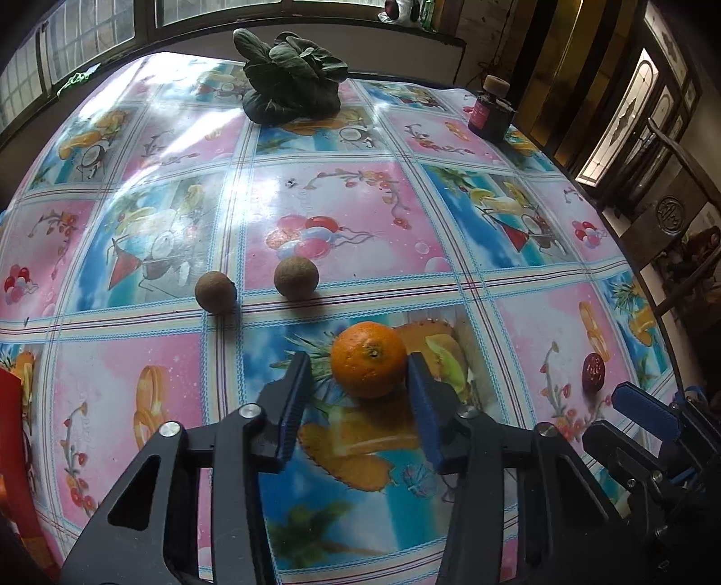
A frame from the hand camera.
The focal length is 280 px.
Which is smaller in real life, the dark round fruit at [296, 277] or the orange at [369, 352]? dark round fruit
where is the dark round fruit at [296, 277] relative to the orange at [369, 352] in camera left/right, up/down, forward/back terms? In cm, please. left by 3 / up by 3 / forward by 2
